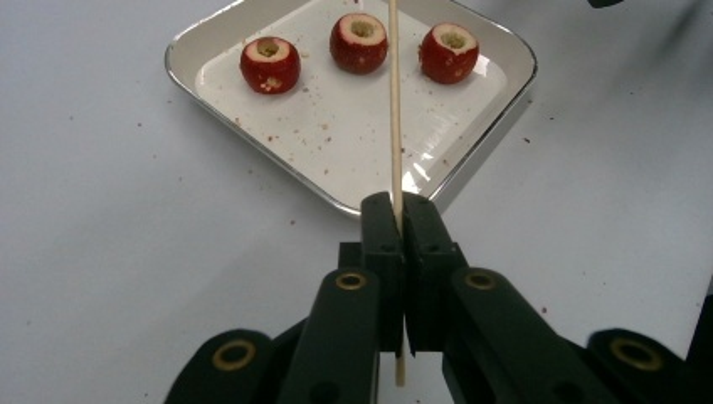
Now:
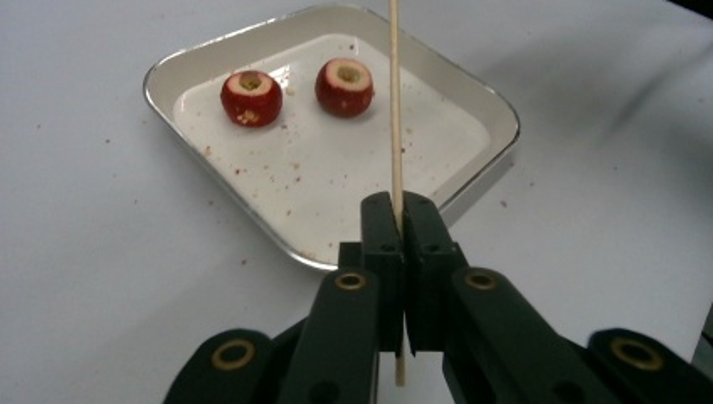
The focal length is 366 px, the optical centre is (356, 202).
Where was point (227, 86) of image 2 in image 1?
[246, 55]
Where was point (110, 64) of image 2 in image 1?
[122, 48]
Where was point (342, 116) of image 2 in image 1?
[360, 73]
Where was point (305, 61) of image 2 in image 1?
[314, 21]
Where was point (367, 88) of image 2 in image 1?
[382, 41]
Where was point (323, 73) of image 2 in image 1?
[337, 30]
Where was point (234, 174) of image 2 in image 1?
[267, 141]
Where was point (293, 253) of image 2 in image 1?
[341, 206]
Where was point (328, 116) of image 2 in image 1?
[347, 75]
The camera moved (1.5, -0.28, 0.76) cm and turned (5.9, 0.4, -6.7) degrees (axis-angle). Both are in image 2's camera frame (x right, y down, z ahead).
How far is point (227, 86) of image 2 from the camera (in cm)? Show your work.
Match in image 1: (246, 55)
Lens distortion: small
Without the rotation = (246, 55) rotated by (-5.9, -0.4, 6.7) degrees = (262, 85)
Parallax in x = 262 - 227 = 35 px
Pixels from centre = 262 - 356 = -94 px
Depth = (focal length · move right - pixels from centre · move ahead) / parallax = (366 · 1.5 - (-94) · 0.76) / 35 = (549 - (-71.44)) / 35 = 620.44 / 35 = 17.7 cm
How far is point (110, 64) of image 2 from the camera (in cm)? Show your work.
Match in image 1: (122, 48)
Lens distortion: small
Without the rotation = (122, 48) rotated by (-5.9, -0.4, 6.7) degrees = (145, 65)
Parallax in x = 145 - 110 = 35 px
Pixels from centre = 145 - 356 = -211 px
Depth = (focal length · move right - pixels from centre · move ahead) / parallax = (366 · 1.5 - (-211) · 0.76) / 35 = (549 - (-160.36)) / 35 = 709.36 / 35 = 20.3 cm
